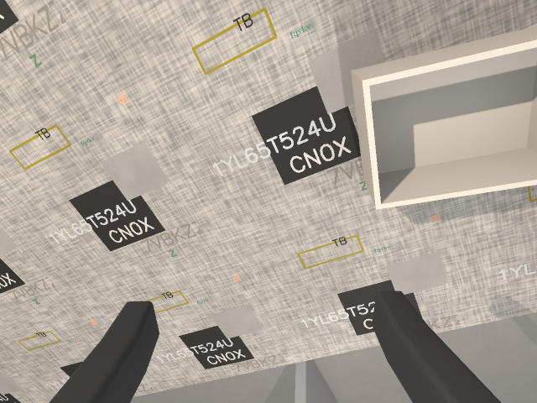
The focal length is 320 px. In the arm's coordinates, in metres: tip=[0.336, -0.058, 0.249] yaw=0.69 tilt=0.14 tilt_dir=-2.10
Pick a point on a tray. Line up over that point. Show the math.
Tray: pixel (450, 121)
Where the gripper would land: (286, 166)
Gap right in the image: about 0.113 m
Gap up in the image: about 0.036 m
Image right, in the arm's axes = (cos(yaw), sin(yaw)) = (cos(0.69), sin(0.69)) = (0.771, 0.637)
Image up, in the arm's axes = (-sin(yaw), cos(yaw)) = (-0.637, 0.771)
Move = gap right * image right + gap up * image up = 0.113 * (0.771, 0.637) + 0.036 * (-0.637, 0.771) = (0.064, 0.100) m
Goal = tip + move = (0.336, -0.058) + (0.064, 0.100) = (0.400, 0.042) m
Distance to move = sqrt(0.064^2 + 0.100^2) = 0.119 m
Lined up before moving (within 0.02 m)? 0.119 >= 0.02, so no
